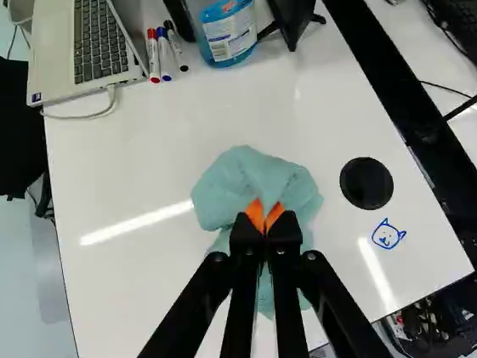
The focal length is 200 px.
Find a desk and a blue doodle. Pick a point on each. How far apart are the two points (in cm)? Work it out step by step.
Desk: pixel (132, 162), depth ≈ 35.1 cm
Blue doodle: pixel (388, 234), depth ≈ 32.1 cm
Difference across the image ≈ 43.9 cm
Depth difference = 35.1 − 32.1 = 3.0 cm
Distance = √(difference across the image² + depth difference²) = √(43.9² + 3.0²) = 44.0 cm
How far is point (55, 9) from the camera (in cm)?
42.1
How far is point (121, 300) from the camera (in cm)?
29.8
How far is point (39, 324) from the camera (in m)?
0.96
